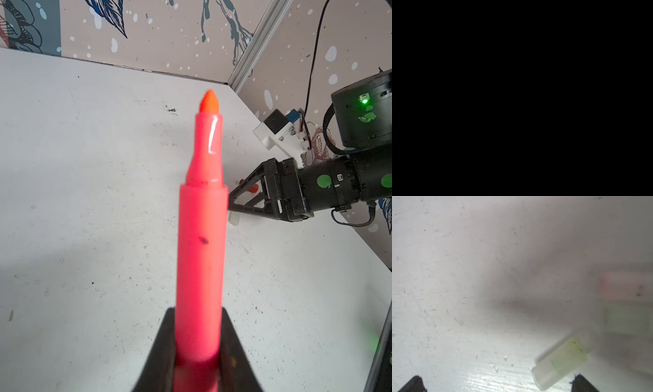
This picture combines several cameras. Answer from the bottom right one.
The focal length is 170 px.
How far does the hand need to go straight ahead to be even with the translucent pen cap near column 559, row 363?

Approx. 0.022 meters.

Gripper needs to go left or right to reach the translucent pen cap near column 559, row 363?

Right!

